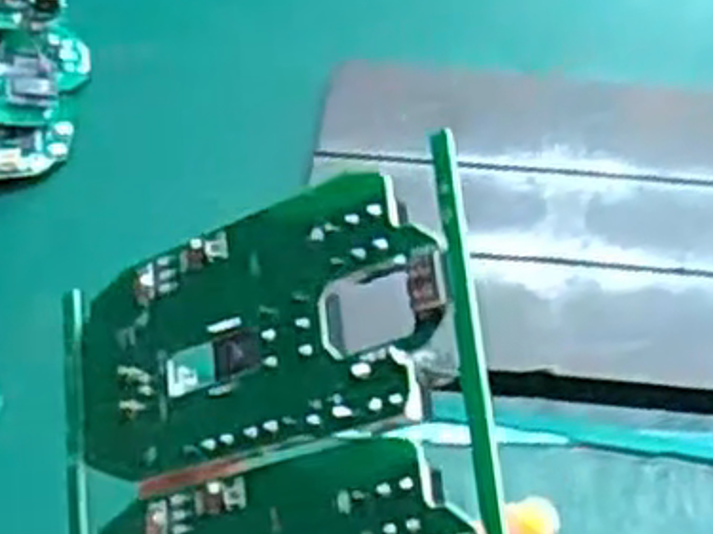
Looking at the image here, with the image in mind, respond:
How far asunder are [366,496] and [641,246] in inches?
6.52

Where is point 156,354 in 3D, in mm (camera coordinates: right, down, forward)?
(-40, 17, 262)

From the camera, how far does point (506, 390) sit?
34.7 centimetres

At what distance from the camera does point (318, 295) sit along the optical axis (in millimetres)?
234

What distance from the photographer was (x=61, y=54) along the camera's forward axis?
40.5 cm

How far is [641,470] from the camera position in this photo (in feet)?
1.100

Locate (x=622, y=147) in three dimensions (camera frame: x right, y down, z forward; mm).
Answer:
(79, -36, 373)

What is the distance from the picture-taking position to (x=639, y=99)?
38.0 cm

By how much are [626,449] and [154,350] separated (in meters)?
0.139

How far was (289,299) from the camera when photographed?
23.8 centimetres

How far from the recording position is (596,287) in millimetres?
350

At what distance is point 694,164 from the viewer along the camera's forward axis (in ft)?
1.202

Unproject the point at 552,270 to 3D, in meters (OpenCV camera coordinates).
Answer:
(0.055, 0.001, 0.353)

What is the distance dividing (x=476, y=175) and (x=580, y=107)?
0.039m

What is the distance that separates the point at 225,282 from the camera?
252mm
